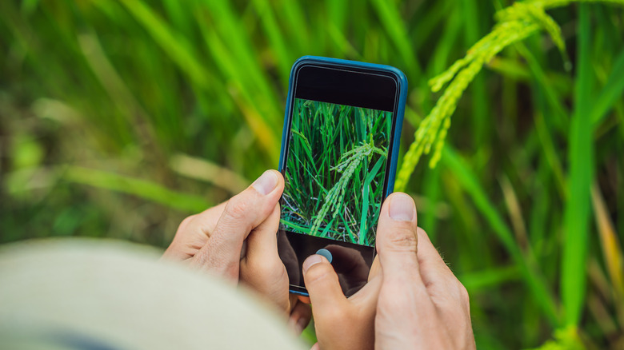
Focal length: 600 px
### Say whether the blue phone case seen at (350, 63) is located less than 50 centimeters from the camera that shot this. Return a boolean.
True

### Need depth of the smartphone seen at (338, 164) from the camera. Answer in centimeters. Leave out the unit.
39.8

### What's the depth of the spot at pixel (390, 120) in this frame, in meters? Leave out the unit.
0.390

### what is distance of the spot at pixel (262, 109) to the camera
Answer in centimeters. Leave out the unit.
52.0

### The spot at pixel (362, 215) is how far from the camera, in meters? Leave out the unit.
0.397

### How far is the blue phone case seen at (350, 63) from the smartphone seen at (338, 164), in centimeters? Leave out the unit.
6.7

